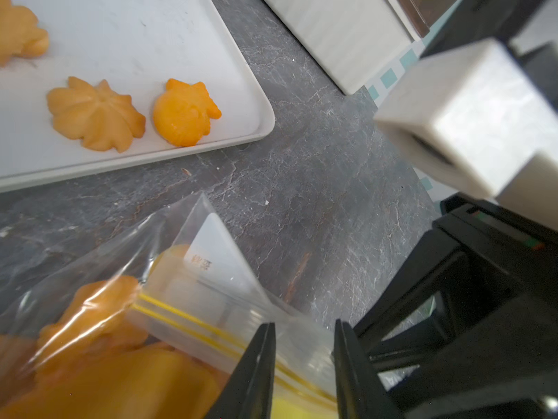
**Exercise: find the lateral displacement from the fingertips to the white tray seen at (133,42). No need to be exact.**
0.12 metres to the left.

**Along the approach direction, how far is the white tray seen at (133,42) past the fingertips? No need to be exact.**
0.14 metres forward.

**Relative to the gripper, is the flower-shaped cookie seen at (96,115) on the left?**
yes

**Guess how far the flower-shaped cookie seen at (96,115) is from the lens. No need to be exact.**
Looks like 0.13 metres.

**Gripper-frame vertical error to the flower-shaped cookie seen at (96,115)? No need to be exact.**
The gripper should go 0.07 metres up.

